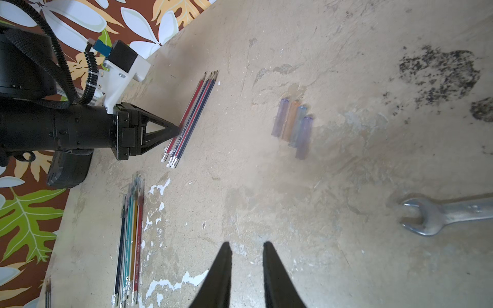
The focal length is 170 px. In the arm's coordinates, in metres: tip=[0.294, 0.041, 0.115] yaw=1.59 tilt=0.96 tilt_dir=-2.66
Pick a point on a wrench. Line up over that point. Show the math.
Wrench: pixel (440, 215)
Going straight down, the gripper lands at: (301, 239)
Offset right in the picture ≈ 0.106 m
Offset up in the picture ≈ 0.021 m
Picture right, in the arm's axes = (cos(yaw), sin(yaw)) = (cos(1.59), sin(1.59)) = (-0.019, 1.000)
Picture up, in the arm's axes = (-sin(yaw), cos(yaw)) = (-1.000, -0.019)
Move = offset right × picture right + offset up × picture up = 0.106 × (-0.019, 1.000) + 0.021 × (-1.000, -0.019) = (-0.023, 0.106) m
Goal = tip + move = (0.294, 0.041) + (-0.023, 0.106) = (0.271, 0.147) m
Distance to move = √((-0.023)² + 0.106²) = 0.108 m
Lined up before moving (within 0.02 m)? 0.108 ≥ 0.02, so no
